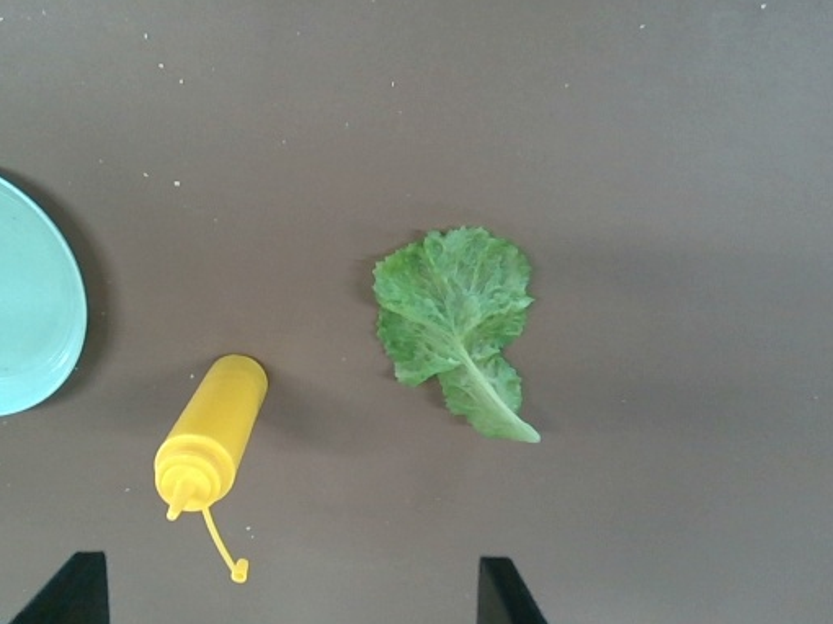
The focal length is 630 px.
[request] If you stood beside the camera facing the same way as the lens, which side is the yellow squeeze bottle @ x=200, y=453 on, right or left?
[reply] Left
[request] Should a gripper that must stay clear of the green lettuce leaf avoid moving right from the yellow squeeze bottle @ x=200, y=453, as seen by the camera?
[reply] Yes
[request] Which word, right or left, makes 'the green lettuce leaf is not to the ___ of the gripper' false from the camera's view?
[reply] Right
